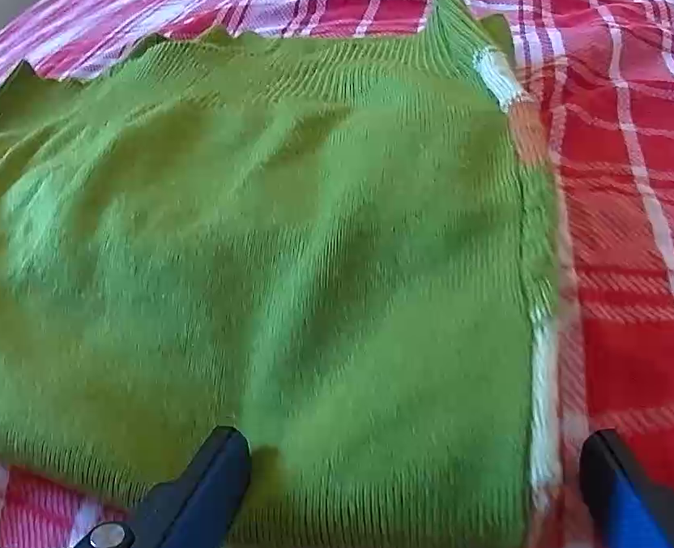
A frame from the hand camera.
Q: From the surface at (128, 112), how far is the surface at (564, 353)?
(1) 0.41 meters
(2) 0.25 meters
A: (2)
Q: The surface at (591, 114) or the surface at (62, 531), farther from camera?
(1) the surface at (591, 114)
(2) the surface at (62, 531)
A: (1)
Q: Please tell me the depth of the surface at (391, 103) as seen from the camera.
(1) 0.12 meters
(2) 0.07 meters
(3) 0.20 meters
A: (3)
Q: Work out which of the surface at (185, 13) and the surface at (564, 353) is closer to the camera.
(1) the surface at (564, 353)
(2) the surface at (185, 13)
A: (1)
